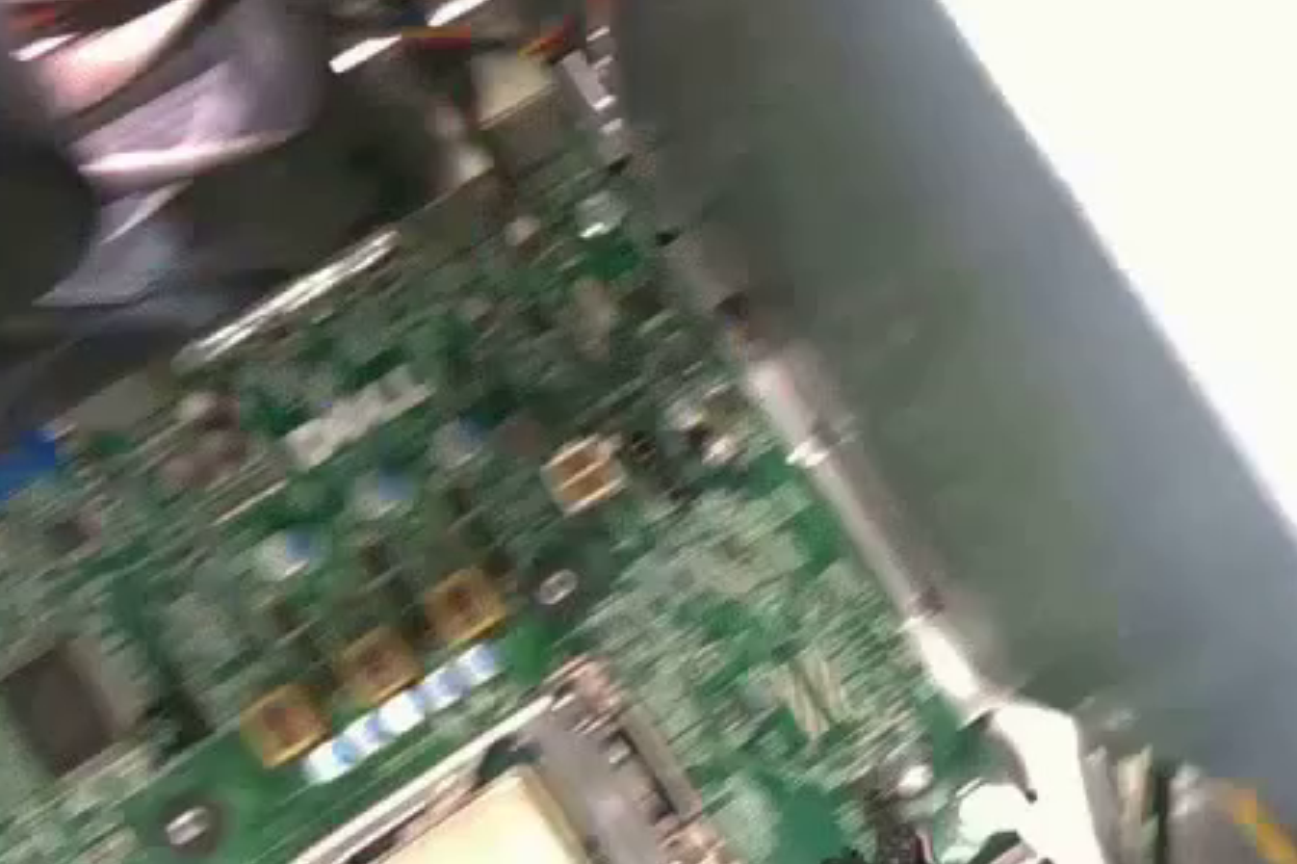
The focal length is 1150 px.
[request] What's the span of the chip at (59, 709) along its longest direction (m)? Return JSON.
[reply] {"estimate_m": 0.019}
